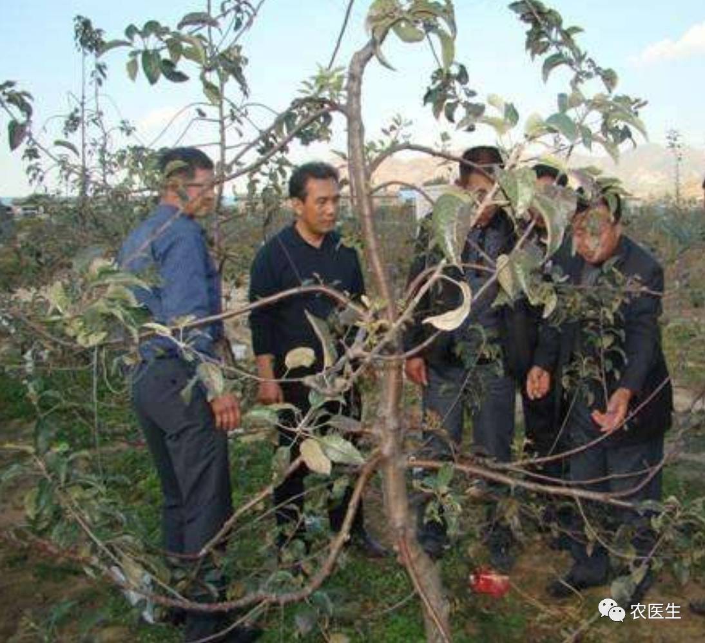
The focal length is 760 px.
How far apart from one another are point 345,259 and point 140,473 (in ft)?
7.92

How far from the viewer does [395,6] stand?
117 cm

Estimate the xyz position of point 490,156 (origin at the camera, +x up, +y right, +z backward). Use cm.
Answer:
(68, 57, -314)

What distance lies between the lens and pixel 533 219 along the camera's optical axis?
1.20 meters

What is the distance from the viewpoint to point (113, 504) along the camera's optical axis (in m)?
1.57

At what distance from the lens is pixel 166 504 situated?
9.95 feet

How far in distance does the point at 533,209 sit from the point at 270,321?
7.14 feet

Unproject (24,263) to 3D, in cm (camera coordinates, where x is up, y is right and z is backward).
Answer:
(43, -241, -559)

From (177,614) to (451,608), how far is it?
1.10 metres

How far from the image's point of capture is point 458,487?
203 cm

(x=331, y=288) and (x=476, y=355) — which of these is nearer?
(x=331, y=288)

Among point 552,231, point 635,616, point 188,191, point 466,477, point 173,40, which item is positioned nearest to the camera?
point 552,231

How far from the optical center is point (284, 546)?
78.1 inches

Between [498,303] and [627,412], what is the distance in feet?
5.46

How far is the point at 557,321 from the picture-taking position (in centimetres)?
236

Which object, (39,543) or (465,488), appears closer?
(39,543)

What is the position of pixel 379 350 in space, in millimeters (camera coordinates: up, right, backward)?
(-52, 49, -1356)

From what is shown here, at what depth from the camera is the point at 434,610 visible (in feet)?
5.28

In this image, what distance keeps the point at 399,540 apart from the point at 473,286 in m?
1.74

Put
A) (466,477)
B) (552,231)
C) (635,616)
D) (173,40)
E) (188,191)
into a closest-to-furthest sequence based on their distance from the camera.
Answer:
(552,231), (173,40), (466,477), (188,191), (635,616)

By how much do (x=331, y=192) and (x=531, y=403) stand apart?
4.54ft

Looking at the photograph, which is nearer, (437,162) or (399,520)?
(399,520)

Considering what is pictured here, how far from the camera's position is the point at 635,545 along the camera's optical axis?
2.84 meters
